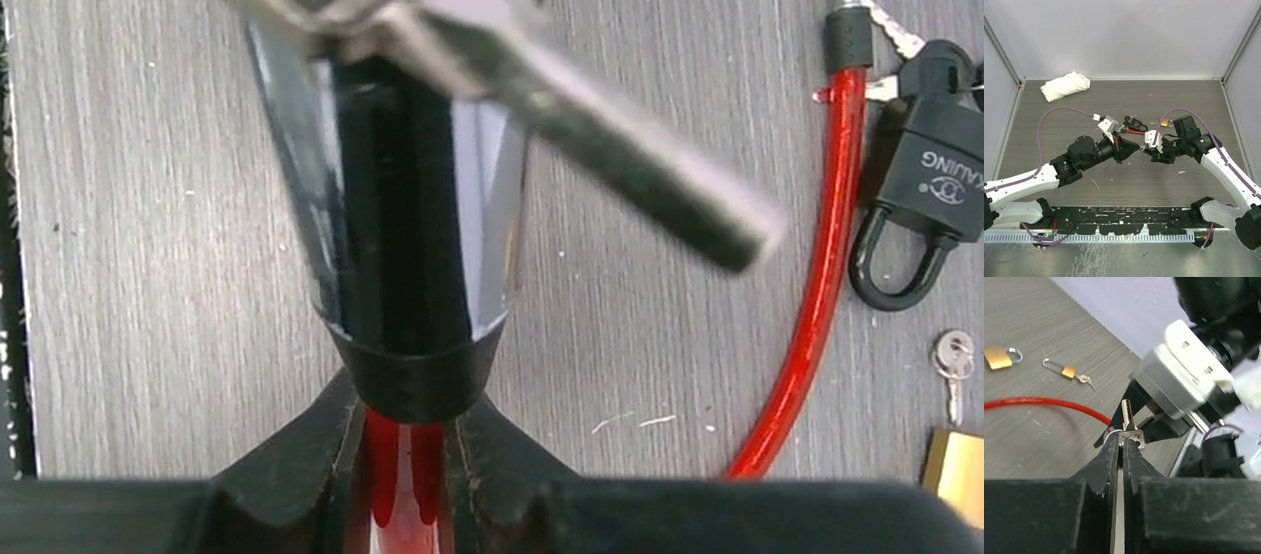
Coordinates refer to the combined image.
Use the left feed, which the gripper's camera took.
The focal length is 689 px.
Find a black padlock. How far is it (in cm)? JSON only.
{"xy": [924, 192], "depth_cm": 28.6}
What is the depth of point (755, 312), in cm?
30.6
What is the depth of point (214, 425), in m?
0.29
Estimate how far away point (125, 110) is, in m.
0.28
